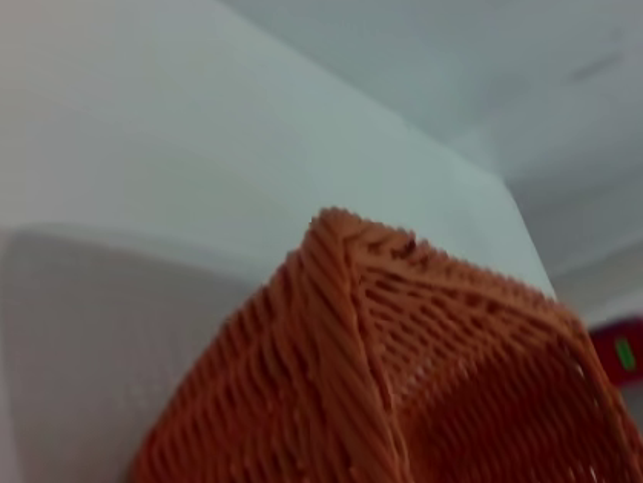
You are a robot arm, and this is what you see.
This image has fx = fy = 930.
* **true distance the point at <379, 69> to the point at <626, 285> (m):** 0.74
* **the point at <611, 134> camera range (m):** 0.92
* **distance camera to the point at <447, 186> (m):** 0.78
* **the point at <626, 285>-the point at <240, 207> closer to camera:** point at <240, 207>
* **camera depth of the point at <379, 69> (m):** 0.65
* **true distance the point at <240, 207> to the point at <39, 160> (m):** 0.13
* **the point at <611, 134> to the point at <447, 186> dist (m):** 0.23
